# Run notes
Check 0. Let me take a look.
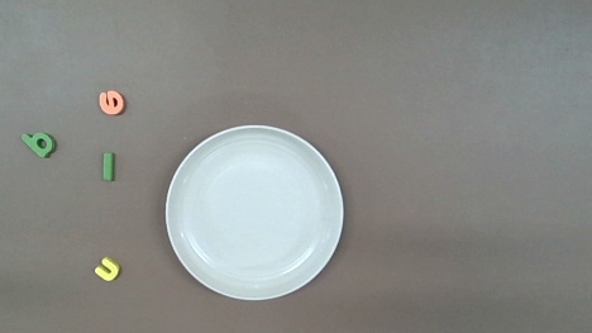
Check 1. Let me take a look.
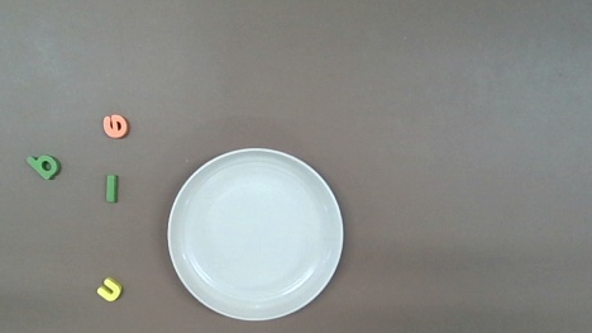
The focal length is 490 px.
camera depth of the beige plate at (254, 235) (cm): 57.6
